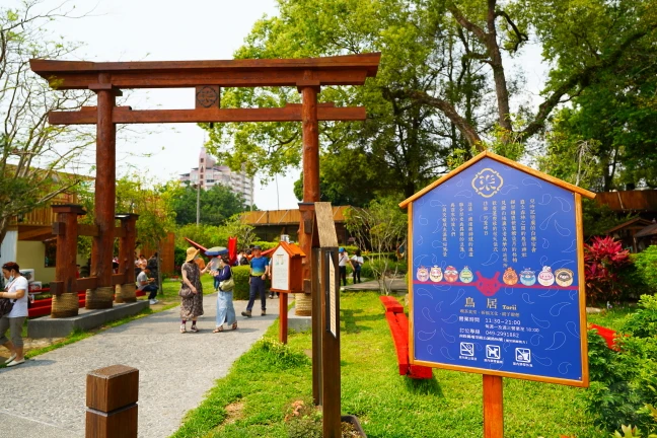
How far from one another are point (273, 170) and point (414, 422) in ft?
50.2

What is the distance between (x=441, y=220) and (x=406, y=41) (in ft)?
48.8

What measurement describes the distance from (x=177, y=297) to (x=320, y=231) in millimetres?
13456

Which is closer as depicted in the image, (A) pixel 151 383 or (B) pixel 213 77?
(A) pixel 151 383

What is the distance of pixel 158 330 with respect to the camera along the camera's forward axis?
906 centimetres

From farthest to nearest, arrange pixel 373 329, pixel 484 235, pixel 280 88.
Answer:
pixel 280 88
pixel 373 329
pixel 484 235

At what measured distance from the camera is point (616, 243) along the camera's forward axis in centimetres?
1016

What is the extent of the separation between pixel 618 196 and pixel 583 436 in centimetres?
2420

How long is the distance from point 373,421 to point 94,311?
7672 millimetres

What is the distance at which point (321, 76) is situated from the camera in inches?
394

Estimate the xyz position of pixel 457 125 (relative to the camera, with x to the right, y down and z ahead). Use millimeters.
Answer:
(4973, -3608, 17016)

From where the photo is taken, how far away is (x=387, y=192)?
2103cm

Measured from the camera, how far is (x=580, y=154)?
11141mm

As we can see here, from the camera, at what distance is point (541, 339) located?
2.65m

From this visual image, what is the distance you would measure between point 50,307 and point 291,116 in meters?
7.08

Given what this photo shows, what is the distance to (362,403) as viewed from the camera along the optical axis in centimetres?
457

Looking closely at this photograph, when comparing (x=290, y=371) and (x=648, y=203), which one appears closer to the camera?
(x=290, y=371)

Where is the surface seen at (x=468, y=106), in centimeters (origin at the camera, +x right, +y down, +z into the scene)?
(671, -535, 2114)

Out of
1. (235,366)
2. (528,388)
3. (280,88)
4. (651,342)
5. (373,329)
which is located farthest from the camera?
(280,88)

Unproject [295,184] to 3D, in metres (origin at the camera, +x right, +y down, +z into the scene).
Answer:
(-2.71, -2.88, 36.41)

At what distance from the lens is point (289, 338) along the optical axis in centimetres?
810

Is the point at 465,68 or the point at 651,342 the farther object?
the point at 465,68

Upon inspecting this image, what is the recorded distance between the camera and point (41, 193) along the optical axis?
43.0 feet
